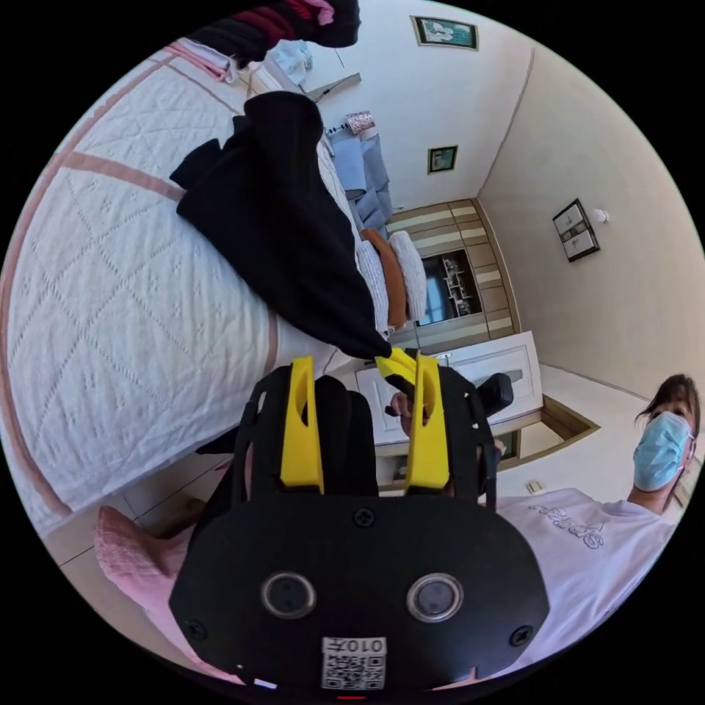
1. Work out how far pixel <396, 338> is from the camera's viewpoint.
381.0 cm
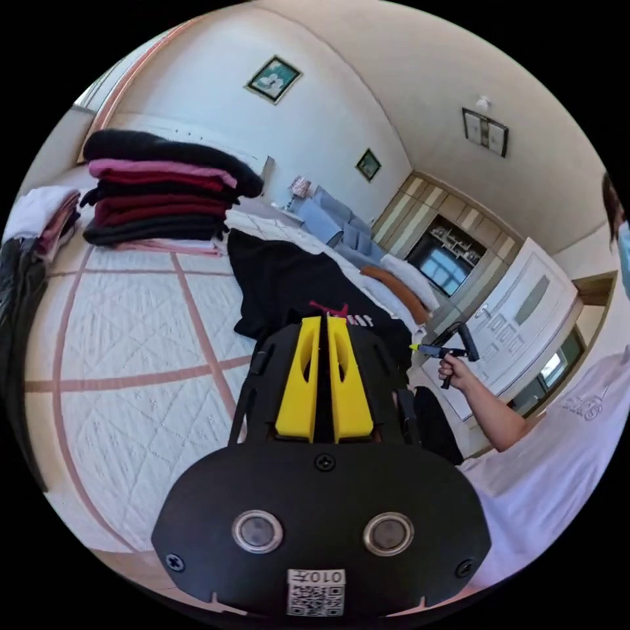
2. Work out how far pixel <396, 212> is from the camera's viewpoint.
353.6 cm
